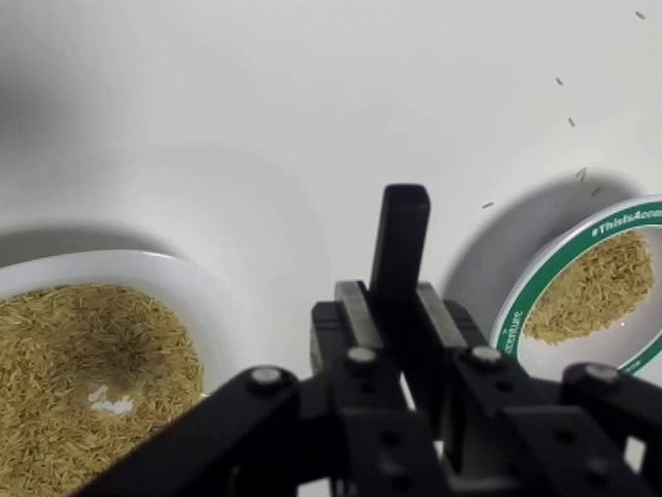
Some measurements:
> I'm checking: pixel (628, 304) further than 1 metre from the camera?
no
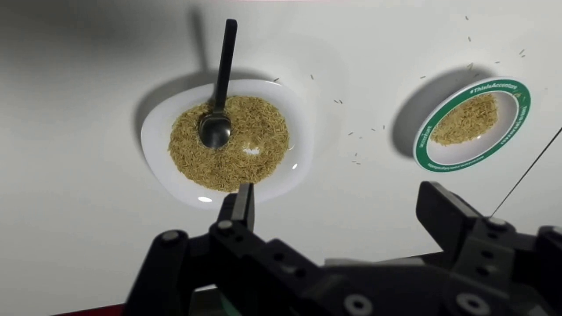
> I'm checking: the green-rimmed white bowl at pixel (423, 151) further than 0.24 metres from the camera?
yes
